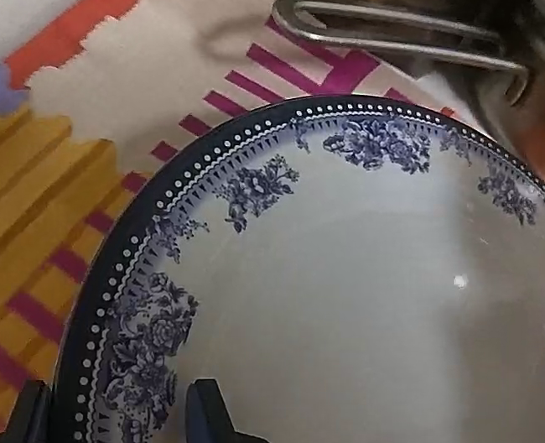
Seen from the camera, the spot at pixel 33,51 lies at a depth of 25.8 cm.
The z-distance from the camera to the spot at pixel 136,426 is 11.3 cm.
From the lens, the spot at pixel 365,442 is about 14.1 cm away.
